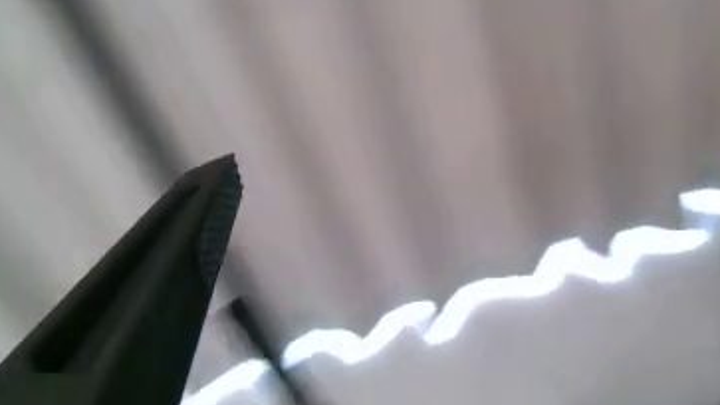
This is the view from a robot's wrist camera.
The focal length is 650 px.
Q1. Tell me the distance from the viewpoint to pixel (459, 171). Give it in feet. Leave out the unit.
A1. 4.1

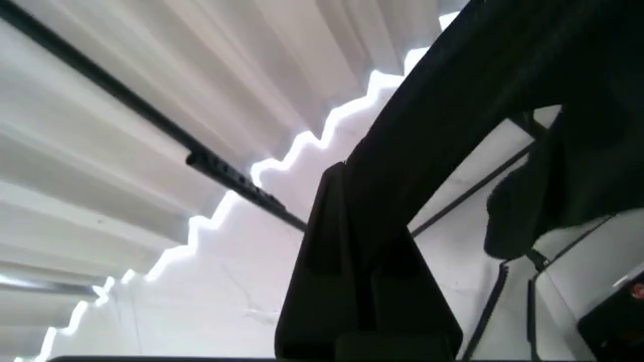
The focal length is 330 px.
Q2. Tell me the distance from the viewpoint to pixel (168, 152). Give it in feet. Leave out the unit.
A2. 3.6

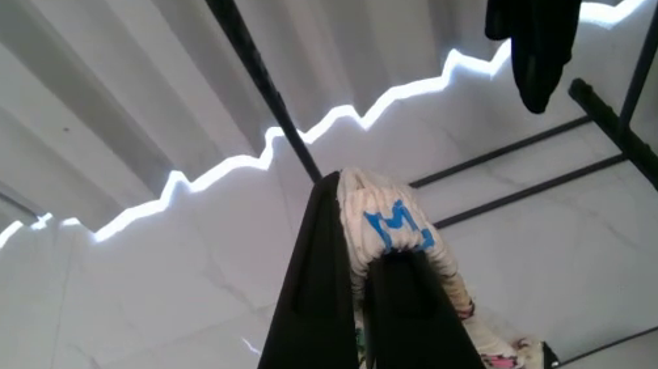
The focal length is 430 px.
Q3. Tell me the distance from the viewpoint to pixel (63, 89). Give it in feet. Leave out the unit.
A3. 3.8

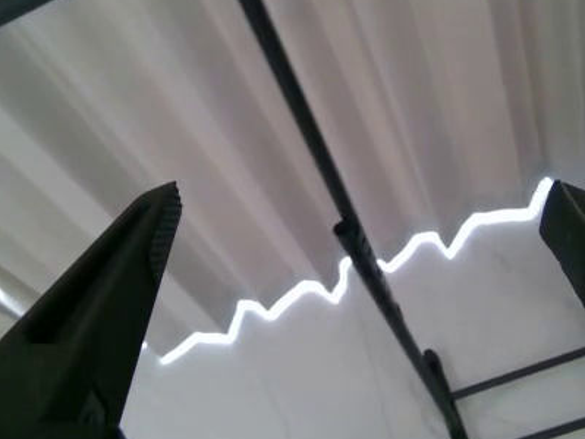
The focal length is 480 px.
Q4. Tell me the distance from the viewpoint to pixel (304, 197). Give it in feet. Leave out the unit.
A4. 4.2

